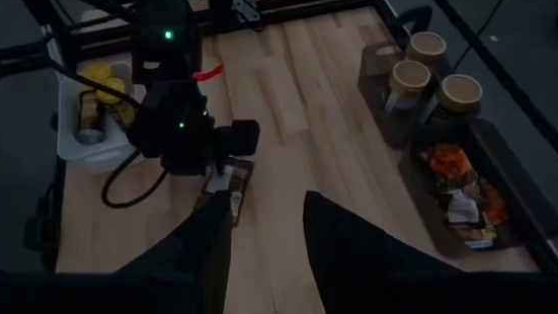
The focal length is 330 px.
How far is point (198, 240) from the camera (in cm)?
7.1
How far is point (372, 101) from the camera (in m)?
0.626
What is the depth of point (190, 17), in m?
0.391
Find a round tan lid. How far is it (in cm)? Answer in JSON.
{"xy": [427, 43], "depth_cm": 56.7}
